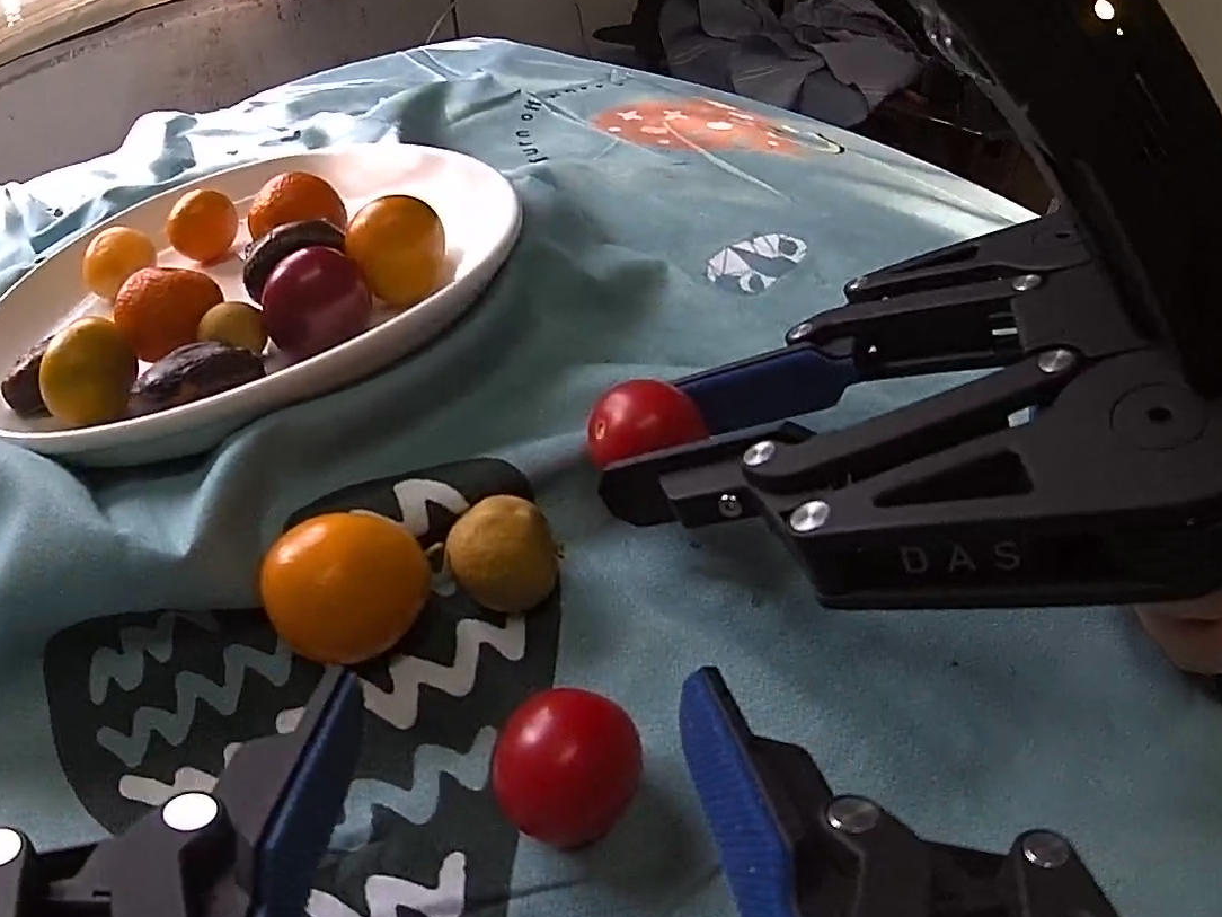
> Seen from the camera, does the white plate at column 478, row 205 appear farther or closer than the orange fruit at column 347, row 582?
farther
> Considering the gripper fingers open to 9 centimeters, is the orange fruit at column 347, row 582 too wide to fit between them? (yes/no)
no
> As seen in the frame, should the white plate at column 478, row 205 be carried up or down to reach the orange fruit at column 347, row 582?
down
